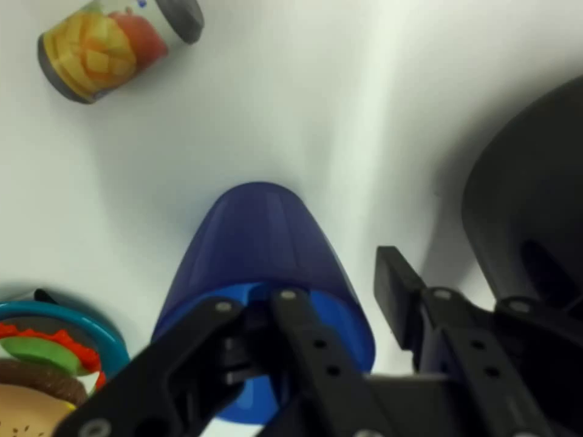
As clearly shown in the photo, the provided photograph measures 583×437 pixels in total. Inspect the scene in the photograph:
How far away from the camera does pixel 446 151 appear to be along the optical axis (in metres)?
0.201

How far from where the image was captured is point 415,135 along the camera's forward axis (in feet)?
0.640

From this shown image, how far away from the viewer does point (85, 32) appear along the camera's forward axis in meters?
0.135

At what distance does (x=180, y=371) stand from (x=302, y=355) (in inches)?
1.04

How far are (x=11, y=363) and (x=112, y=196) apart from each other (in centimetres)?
9.6

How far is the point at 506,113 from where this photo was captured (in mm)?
193

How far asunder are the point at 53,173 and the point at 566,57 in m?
0.215

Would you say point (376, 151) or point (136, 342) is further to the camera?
point (136, 342)

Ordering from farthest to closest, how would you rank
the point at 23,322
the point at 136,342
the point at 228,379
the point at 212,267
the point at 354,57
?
the point at 136,342 > the point at 23,322 > the point at 354,57 > the point at 212,267 > the point at 228,379

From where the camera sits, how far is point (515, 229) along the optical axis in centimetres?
16.9

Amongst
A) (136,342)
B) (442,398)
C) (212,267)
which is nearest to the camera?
(442,398)

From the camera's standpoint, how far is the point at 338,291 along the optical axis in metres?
0.145

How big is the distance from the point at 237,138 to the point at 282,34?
1.80 inches

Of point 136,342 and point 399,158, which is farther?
point 136,342

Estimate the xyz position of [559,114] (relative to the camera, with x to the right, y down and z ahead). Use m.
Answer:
(0.099, -0.039, 0.174)

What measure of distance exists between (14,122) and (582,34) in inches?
8.82

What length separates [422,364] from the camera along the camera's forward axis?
127mm

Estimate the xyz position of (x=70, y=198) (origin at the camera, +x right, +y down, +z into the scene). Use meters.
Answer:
(-0.102, -0.009, 0.198)

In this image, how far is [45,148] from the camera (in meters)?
0.183

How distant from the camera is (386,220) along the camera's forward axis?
8.68 inches

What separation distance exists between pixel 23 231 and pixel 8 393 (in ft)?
0.246

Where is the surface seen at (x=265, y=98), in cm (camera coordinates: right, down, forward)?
(-1.1, -4.8, 17.9)

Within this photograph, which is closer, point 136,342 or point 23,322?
point 23,322
